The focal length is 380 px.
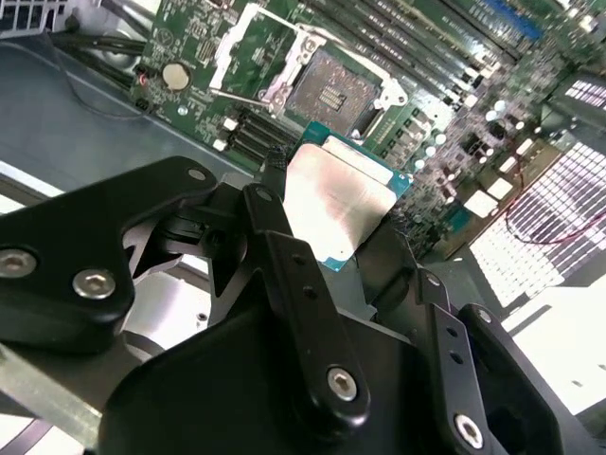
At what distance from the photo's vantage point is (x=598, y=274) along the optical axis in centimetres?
19.8

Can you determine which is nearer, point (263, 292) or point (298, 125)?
point (263, 292)

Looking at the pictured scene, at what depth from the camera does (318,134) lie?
13.8cm

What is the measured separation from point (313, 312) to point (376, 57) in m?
0.259

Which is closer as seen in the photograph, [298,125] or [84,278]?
[84,278]

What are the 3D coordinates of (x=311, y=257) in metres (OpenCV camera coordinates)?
(0.002, 0.007, 0.089)

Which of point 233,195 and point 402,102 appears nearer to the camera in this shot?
point 233,195

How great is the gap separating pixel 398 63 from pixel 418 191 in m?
0.112

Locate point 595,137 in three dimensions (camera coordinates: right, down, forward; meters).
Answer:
(0.202, -0.060, 0.255)

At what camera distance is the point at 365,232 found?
15.1 cm

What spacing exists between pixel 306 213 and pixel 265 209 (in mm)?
46

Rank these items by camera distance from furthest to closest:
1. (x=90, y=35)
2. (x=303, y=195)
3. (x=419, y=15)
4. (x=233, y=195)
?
(x=90, y=35) > (x=419, y=15) > (x=303, y=195) > (x=233, y=195)

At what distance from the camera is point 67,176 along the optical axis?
0.646 feet

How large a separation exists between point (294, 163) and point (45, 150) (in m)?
0.157

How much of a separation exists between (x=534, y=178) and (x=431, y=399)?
280 mm

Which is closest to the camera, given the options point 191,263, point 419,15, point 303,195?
point 303,195

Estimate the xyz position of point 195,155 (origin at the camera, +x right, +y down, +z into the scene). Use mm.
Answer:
(-85, -56, 303)

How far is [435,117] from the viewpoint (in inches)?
11.83

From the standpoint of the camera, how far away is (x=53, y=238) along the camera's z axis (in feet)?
0.220

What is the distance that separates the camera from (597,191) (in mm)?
236

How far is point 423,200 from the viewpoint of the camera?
0.342 metres

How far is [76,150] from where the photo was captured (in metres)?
0.223

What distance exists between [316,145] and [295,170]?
0.039 feet
